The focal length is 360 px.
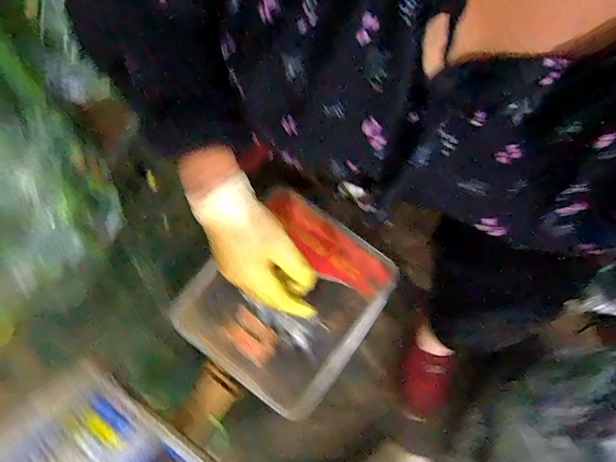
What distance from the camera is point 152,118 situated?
66.0cm

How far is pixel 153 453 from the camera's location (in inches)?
15.70

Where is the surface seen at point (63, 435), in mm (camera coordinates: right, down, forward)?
(-259, 217, 379)

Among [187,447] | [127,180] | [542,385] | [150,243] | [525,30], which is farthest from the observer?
[150,243]

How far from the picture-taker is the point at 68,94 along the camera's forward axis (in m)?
0.537

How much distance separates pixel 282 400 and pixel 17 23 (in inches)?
27.58

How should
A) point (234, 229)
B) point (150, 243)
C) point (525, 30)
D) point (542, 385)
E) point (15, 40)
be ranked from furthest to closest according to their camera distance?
point (150, 243), point (542, 385), point (15, 40), point (234, 229), point (525, 30)

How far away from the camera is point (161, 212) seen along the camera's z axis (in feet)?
2.495

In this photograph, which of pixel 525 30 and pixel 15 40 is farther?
pixel 15 40

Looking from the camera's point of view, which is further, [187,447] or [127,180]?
[127,180]

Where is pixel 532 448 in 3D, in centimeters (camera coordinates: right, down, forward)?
(33.0, 32.0, 52.5)

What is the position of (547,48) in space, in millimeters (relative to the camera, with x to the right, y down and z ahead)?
(122, -93, 182)

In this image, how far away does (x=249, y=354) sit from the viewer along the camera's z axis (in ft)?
2.125

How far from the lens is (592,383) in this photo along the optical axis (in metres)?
0.541

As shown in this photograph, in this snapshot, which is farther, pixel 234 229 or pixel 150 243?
pixel 150 243

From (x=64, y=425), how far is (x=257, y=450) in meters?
0.406

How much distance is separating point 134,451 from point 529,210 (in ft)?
1.478

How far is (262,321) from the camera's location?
0.660 m

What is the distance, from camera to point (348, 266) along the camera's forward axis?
2.151 ft

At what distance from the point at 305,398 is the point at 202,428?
0.790 ft

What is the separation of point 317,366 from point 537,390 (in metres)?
0.359

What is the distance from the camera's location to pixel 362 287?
0.651 meters

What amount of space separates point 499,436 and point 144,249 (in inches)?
29.20
